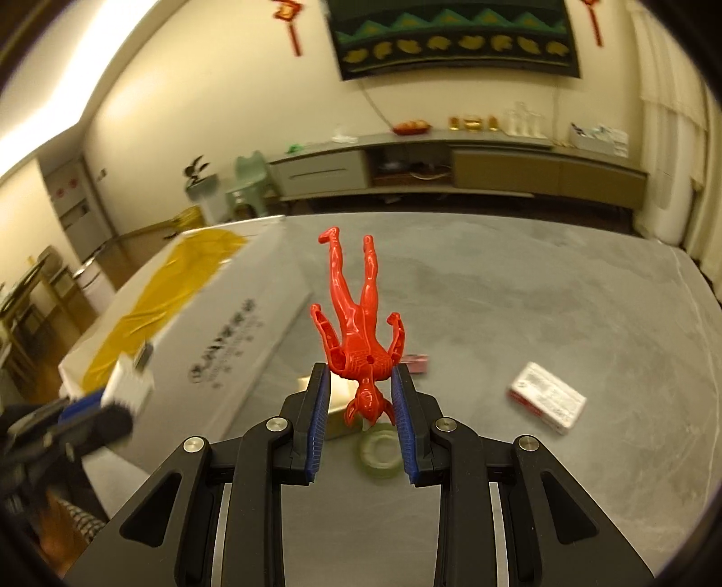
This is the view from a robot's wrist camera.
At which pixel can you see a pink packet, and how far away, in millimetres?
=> (415, 364), 252 mm
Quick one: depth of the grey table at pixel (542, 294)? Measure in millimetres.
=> About 290 mm.
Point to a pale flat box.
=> (336, 407)
